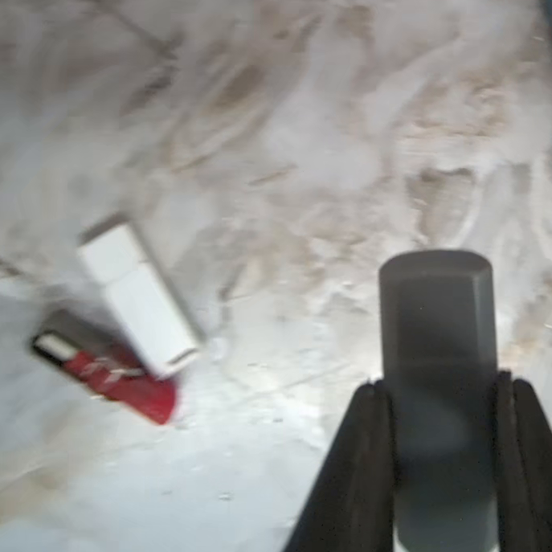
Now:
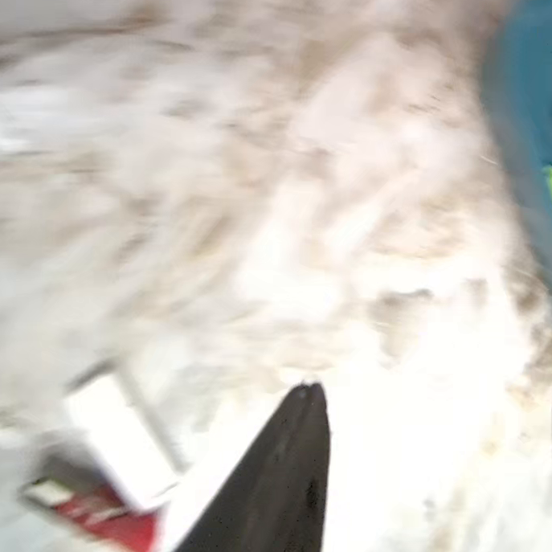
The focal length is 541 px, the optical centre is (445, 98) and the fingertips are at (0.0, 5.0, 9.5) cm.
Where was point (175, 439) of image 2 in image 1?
[195, 304]
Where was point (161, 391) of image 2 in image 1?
[180, 252]
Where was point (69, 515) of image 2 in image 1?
[82, 372]
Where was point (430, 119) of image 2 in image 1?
out of view
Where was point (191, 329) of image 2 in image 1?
[214, 188]
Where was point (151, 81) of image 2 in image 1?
out of view
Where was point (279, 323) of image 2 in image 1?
[310, 190]
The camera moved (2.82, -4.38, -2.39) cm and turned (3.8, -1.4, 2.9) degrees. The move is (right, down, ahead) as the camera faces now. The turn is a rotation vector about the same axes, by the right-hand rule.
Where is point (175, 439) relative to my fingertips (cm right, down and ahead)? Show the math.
In image 1: (195, 304)
Lens distortion: small, but non-square pixels can throw off triangulation
Depth by eye ≈ 23.4 cm
Right of the camera ≈ -11.7 cm
Down from the camera ≈ 13.8 cm
From the fingertips = (right, down, depth) − fingertips = (-11.7, 13.8, 23.4) − (0.0, 5.0, 9.5) = (-11.7, 8.8, 13.9) cm
Between the fingers? no
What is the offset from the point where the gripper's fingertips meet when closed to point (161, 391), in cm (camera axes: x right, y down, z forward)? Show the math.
In image 1: (180, 252)
Lens distortion: small, but non-square pixels can throw off triangulation
Depth by eye ≈ 23.4 cm
Right of the camera ≈ -12.3 cm
Down from the camera ≈ 11.8 cm
From the fingertips = (right, down, depth) − fingertips = (-12.3, 11.8, 23.4) − (0.0, 5.0, 9.5) = (-12.3, 6.8, 13.9) cm
Between the fingers? no
